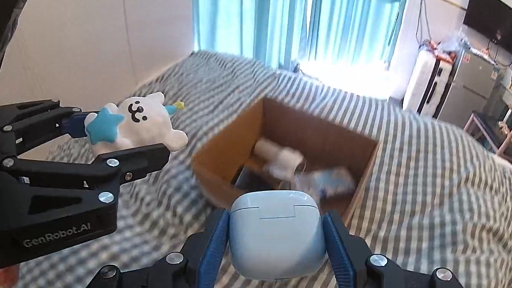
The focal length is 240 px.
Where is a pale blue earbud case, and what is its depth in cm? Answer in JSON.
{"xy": [275, 232], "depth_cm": 10.5}
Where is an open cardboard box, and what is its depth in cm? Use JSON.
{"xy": [364, 180], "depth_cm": 31.2}
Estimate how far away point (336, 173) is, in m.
0.420
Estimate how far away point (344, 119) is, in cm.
55.6
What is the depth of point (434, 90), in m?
1.739
